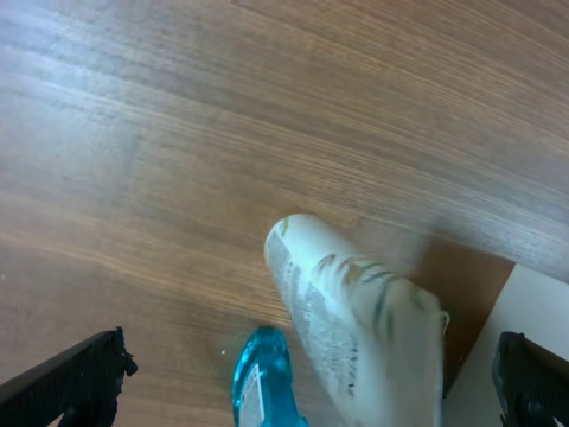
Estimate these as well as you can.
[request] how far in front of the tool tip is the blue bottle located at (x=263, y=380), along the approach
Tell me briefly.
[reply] 4 in forward.
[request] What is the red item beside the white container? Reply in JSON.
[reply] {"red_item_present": false, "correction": "The item beside the white container is blue, with a pale label."}
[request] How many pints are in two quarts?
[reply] Four pints
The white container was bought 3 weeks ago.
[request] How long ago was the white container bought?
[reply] The white container was bought 3 weeks ago.
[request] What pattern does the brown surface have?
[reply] It has a streaky wood-grain pattern.
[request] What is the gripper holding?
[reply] Nothing
